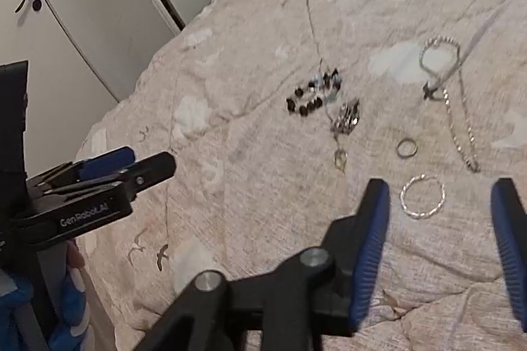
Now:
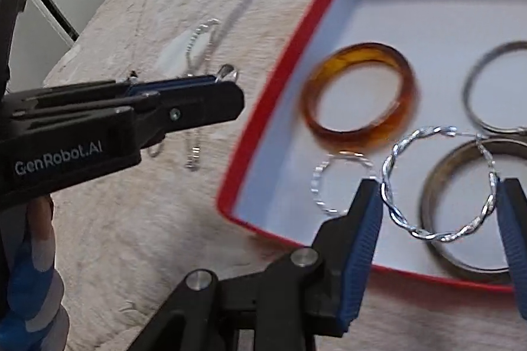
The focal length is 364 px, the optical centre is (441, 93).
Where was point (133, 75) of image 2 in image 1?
[336, 74]
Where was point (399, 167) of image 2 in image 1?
out of view
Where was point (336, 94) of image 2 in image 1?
out of view
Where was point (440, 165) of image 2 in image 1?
out of view
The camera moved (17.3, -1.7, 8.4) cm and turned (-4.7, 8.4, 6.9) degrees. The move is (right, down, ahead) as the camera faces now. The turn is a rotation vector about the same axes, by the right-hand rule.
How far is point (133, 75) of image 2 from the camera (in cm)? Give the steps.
In image 1: (336, 74)
Lens distortion: too large to triangulate
Depth by eye ~ 31.3 cm
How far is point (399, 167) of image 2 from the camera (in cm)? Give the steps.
In image 1: out of view, so can't triangulate
Depth by eye ~ 19.4 cm
